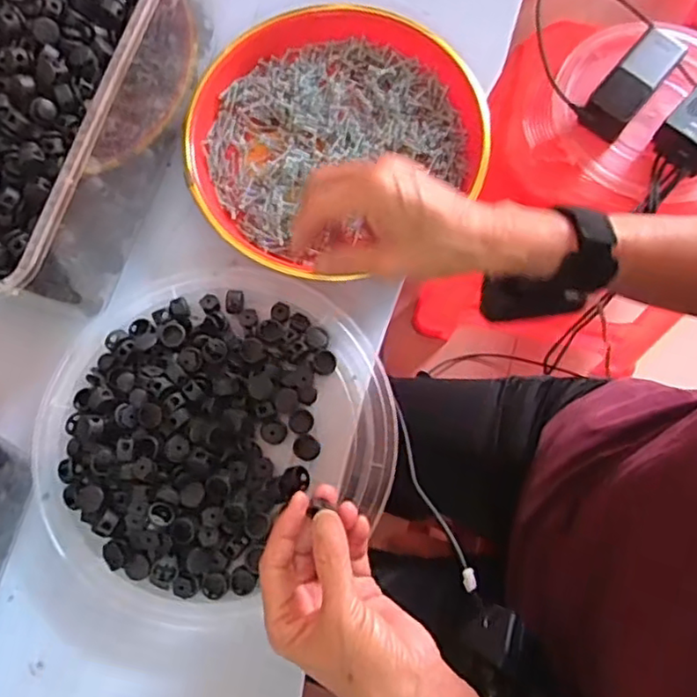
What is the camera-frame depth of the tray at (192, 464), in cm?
42.0
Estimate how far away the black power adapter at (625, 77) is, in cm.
73.7
